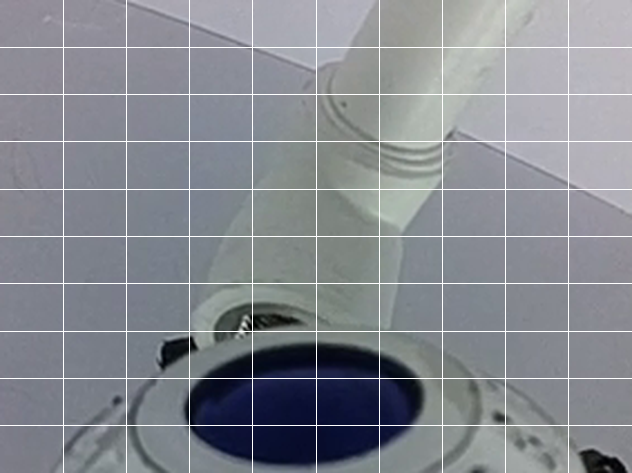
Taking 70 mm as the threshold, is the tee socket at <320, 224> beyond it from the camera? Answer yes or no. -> yes
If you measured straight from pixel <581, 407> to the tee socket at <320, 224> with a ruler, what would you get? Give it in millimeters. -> 699
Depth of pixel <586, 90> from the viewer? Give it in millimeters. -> 677
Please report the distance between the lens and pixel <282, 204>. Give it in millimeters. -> 145
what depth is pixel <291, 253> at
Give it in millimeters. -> 139
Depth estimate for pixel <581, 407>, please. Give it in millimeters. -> 757
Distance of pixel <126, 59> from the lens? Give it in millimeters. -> 716
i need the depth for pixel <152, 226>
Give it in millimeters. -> 679
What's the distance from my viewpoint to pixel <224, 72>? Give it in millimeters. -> 744
